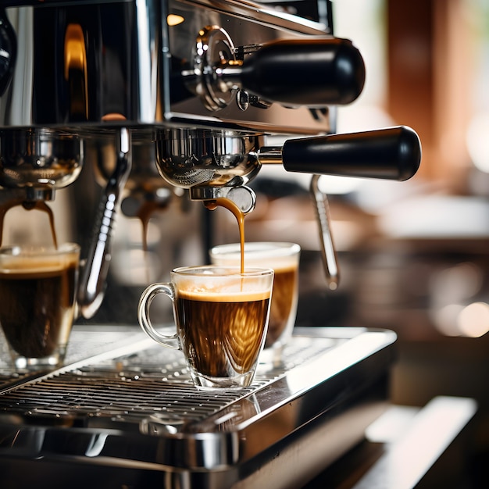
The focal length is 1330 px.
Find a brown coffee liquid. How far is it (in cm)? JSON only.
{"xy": [222, 332], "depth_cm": 87.8}
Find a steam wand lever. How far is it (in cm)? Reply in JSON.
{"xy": [103, 232], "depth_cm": 81.5}
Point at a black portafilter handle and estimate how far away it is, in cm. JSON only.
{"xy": [357, 154], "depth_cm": 81.1}
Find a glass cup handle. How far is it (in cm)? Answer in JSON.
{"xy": [145, 315], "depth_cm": 91.8}
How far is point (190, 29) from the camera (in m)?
0.811
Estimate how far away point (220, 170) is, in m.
0.874
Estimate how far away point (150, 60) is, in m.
0.786
